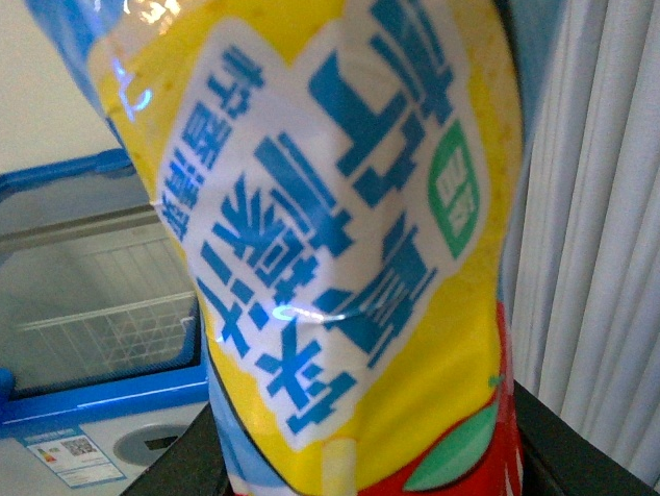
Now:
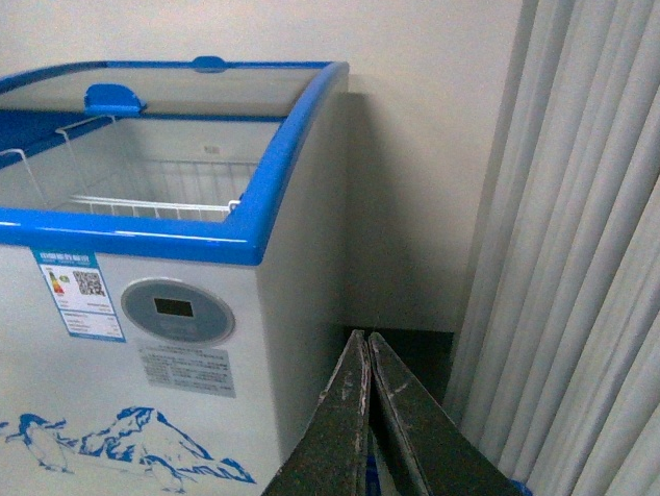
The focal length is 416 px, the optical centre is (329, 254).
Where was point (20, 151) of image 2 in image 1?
out of view
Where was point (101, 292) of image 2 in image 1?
[92, 449]
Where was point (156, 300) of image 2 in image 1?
[146, 442]
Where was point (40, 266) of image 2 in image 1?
[27, 447]
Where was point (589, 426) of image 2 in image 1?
hidden
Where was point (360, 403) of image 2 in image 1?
on the gripper
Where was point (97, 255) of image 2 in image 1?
[81, 425]
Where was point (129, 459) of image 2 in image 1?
out of view
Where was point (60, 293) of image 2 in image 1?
[53, 461]
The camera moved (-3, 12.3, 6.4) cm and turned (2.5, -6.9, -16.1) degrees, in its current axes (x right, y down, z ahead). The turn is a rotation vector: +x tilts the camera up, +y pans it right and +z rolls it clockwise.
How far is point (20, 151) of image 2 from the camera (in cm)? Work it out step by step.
In image 1: out of view, so can't triangulate
Depth ≈ 67.2 cm
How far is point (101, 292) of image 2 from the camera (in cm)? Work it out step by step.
In image 1: (92, 449)
Lens distortion: small
With the camera's turn undone = (92, 449) rotated by (-2.5, 6.9, 16.1) degrees = (107, 394)
Disparity in y = 394 − 292 = 102 px
Pixels from centre = 394 − 254 = 140 px
Depth = (focal length × move down − pixels from centre × move ahead) ÷ disparity = (416 × 12.3 − 140 × 6.4) ÷ 102 = (5116.8 − 896) ÷ 102 = 4220.8 ÷ 102 = 41.4 cm
